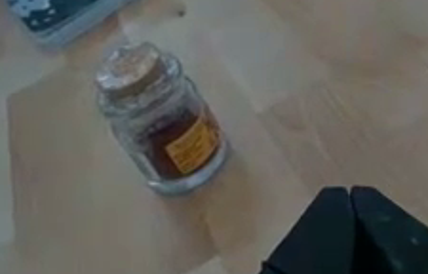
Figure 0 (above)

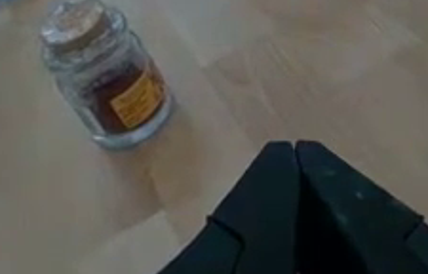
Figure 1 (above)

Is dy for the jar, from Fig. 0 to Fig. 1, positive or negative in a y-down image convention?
negative
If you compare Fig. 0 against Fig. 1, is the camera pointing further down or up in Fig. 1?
down
